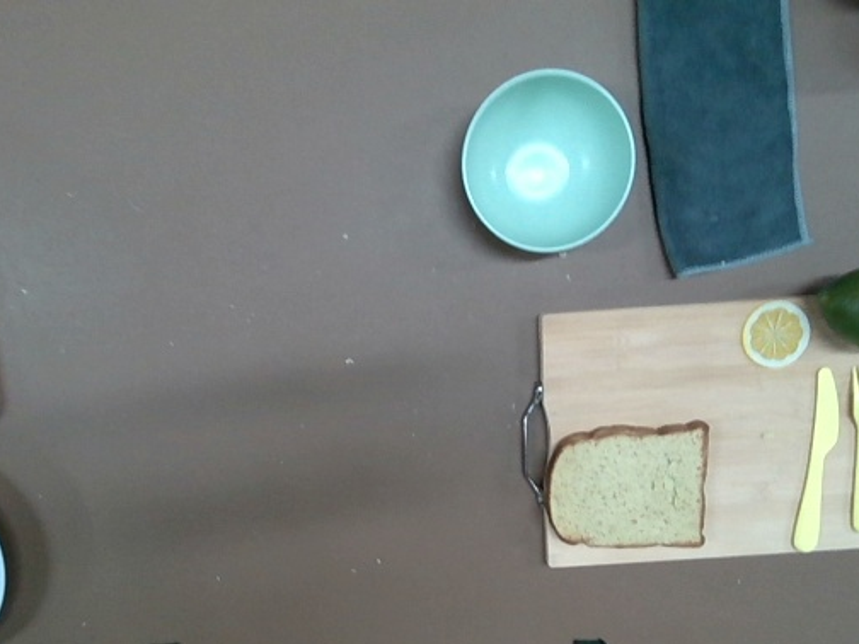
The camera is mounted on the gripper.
<question>Is the lemon slice seen at <778, 327>'s width under 0.036 m? Return a boolean.</question>
<answer>false</answer>
